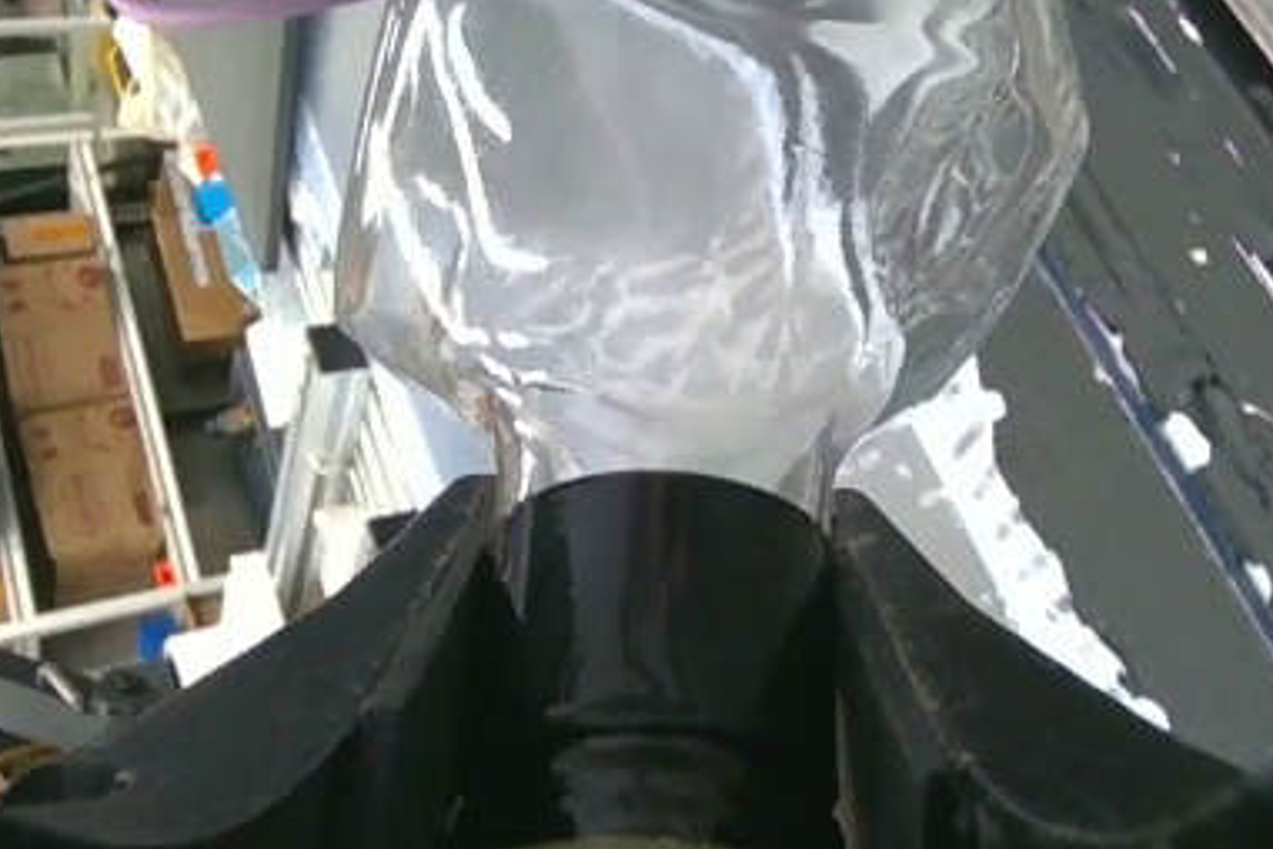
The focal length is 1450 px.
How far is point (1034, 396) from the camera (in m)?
0.315
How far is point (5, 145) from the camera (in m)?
4.047
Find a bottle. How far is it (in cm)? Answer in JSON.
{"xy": [723, 145], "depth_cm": 12.7}
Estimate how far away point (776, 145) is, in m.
0.127
